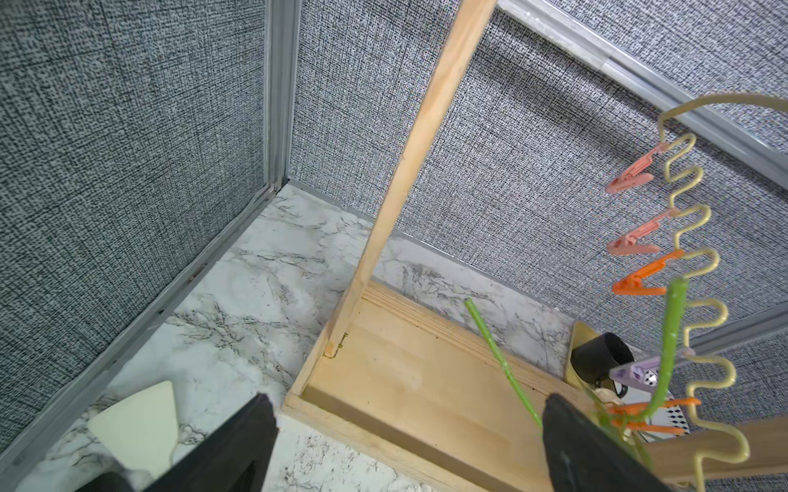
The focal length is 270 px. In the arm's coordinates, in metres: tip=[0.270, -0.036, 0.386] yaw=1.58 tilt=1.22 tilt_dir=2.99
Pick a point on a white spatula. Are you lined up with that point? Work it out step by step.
White spatula: pixel (135, 427)
Spot straight below the gripper: (293, 479)
Gap right in the picture: about -0.185 m
Gap up in the picture: about 0.040 m
Picture right, in the arm's axes = (cos(yaw), sin(yaw)) = (cos(1.58), sin(1.58)) = (-0.009, 1.000)
Picture up, in the arm's axes = (-sin(yaw), cos(yaw)) = (-1.000, -0.009)
Move = gap right * picture right + gap up * picture up = -0.185 * (-0.009, 1.000) + 0.040 * (-1.000, -0.009) = (-0.038, -0.185) m
Target = tip + move = (0.270, -0.036) + (-0.038, -0.185) = (0.232, -0.221) m
Distance to move = sqrt((-0.038)^2 + (-0.185)^2) = 0.189 m
Lined up (within 0.02 m)? 0.189 >= 0.02, so no
